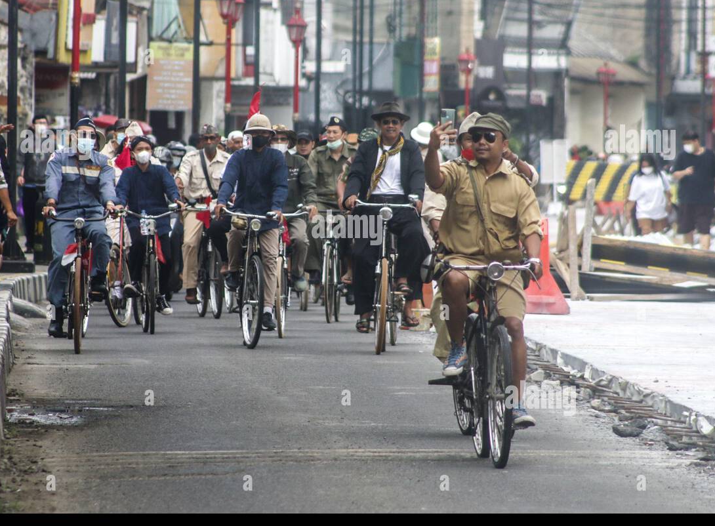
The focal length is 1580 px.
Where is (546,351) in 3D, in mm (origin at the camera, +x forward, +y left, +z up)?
(12465, -1491, -695)

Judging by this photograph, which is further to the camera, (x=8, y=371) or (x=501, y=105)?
(x=501, y=105)

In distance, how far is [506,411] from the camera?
758 cm

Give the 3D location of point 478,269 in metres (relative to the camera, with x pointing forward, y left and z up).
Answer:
(8.09, -0.62, -0.04)

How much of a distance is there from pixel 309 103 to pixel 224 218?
49892mm

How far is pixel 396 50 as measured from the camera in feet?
207

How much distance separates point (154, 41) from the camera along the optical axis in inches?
1588

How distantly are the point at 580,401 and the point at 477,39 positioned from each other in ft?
183

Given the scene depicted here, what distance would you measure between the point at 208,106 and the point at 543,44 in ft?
80.9

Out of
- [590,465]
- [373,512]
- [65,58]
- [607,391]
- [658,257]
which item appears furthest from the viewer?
[65,58]

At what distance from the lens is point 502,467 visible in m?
7.84

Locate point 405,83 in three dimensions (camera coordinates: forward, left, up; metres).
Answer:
(63.59, -1.91, 7.22)

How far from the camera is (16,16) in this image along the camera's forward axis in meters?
19.2

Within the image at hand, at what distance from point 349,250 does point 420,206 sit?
2.37 m

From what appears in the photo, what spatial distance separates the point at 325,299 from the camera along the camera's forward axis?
52.7ft

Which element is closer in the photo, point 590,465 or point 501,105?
point 590,465

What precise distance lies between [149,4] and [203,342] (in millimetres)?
29226

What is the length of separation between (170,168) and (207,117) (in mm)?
30718

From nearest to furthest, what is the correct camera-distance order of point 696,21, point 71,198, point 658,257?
point 71,198 < point 658,257 < point 696,21

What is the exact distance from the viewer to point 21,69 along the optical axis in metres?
29.6

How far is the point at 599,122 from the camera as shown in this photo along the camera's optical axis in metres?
75.5

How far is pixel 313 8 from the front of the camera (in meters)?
66.8
